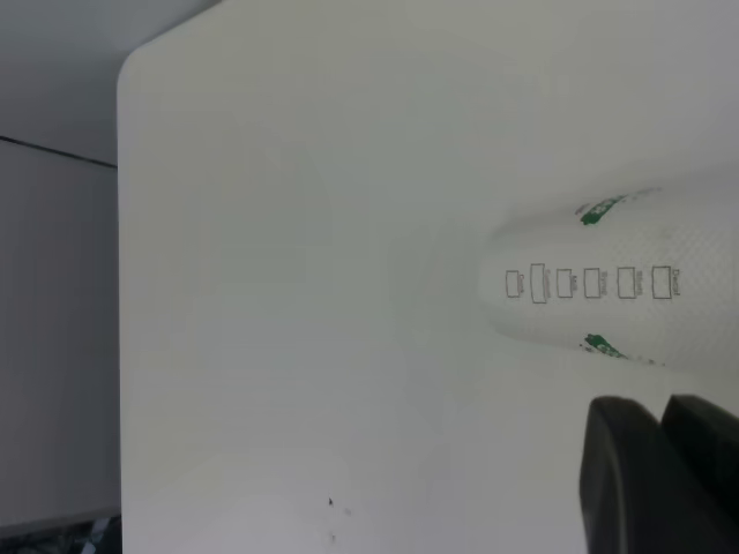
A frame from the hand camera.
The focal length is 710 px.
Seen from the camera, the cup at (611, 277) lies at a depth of 290mm.
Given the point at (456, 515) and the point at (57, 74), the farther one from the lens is the point at (57, 74).
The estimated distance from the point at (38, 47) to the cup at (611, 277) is 535mm.
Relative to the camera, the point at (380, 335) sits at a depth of 439mm.
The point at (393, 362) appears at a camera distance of 432mm.
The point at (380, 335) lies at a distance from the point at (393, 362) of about 20mm.
